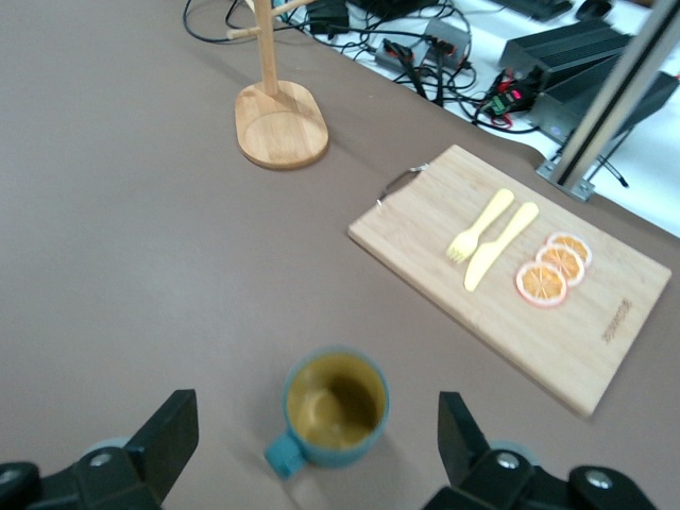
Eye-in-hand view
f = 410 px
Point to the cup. [335, 408]
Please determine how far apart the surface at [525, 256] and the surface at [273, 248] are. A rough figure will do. 31 cm
